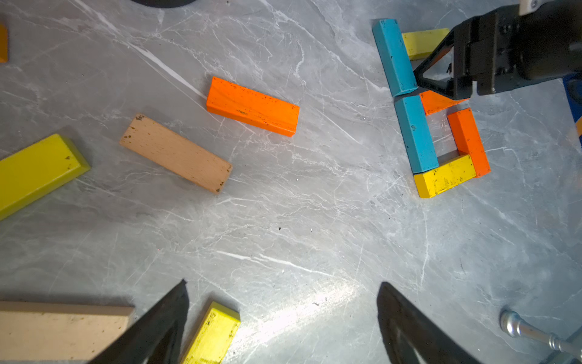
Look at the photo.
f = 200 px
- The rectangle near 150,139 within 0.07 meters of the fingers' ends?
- no
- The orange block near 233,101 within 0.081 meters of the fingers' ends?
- no
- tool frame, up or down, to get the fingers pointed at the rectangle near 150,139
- up
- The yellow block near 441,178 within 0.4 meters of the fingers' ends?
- yes
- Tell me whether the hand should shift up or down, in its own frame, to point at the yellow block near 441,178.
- down
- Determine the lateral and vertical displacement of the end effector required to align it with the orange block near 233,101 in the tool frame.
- left: 0.048 meters and up: 0.062 meters
